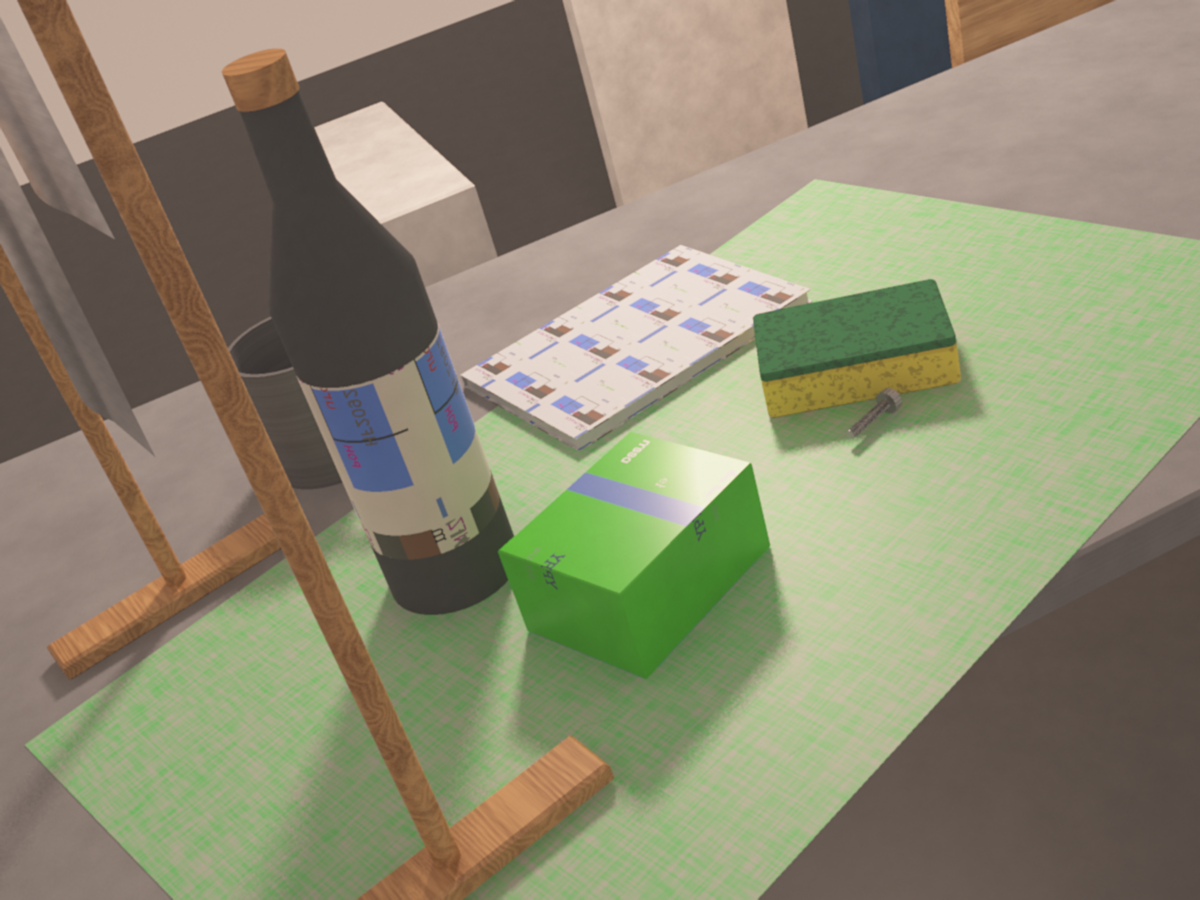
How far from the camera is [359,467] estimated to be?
69.7 cm

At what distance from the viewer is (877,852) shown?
167.3 centimetres

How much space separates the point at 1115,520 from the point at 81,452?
718 mm

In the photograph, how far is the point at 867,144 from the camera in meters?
1.11

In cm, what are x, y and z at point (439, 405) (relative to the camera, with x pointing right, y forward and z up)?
(-8.1, 69.1, 2.2)

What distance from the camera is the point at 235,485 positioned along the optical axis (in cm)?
91.6

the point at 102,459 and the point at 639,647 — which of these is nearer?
the point at 639,647

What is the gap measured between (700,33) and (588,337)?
191.8cm

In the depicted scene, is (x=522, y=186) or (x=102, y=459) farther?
(x=522, y=186)

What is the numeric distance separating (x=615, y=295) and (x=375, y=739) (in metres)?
0.50

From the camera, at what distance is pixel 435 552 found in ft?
2.38

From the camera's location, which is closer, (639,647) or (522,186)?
(639,647)

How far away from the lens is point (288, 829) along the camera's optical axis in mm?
644

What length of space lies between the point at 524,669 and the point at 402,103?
13.348ft

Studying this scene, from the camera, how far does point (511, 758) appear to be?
2.120 feet

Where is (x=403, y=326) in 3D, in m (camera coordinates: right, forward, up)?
(-0.095, 0.663, 0.060)

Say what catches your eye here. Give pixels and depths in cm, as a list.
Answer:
- bottle (371,362): 66.0 cm
- box (637,551): 65.9 cm

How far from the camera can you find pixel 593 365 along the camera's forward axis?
0.91 m
